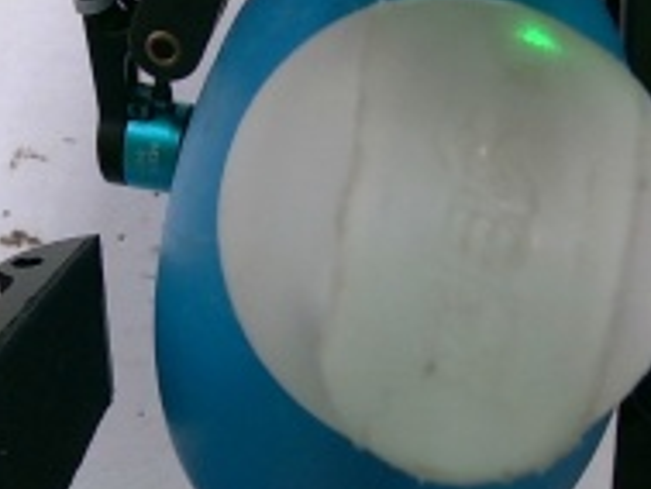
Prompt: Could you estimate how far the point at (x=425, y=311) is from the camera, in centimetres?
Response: 5.8

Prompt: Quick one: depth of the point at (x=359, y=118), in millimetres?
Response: 57

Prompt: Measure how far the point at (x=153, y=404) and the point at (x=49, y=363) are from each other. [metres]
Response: 0.206

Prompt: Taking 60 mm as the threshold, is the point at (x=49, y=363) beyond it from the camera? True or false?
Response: True.

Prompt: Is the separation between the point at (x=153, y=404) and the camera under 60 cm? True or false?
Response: True.

